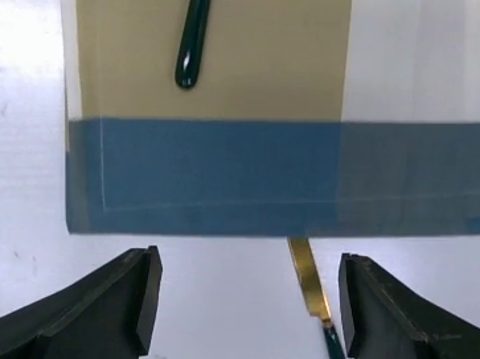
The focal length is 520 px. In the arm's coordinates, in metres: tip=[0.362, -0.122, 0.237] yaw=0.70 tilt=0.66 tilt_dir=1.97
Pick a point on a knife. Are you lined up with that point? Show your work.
Knife: at (300, 247)
Where the gripper would land if it went straight down: (188, 148)
Offset right in the picture ≈ 0.084 m
Offset up in the picture ≈ -0.079 m
Picture right, in the arm's axes = (cos(yaw), sin(yaw)) = (cos(0.70), sin(0.70)) = (0.765, 0.644)
Picture up, in the arm's axes = (-sin(yaw), cos(yaw)) = (-0.644, 0.765)
Move = offset right × picture right + offset up × picture up = 0.084 × (0.765, 0.644) + (-0.079) × (-0.644, 0.765) = (0.115, -0.006) m
Goal = tip + move = (0.362, -0.122) + (0.115, -0.006) = (0.477, -0.128) m
Length of the move = √(0.115² + (-0.006)²) = 0.115 m
Lined up (within 0.02 m)? 0.115 ≥ 0.02, so no
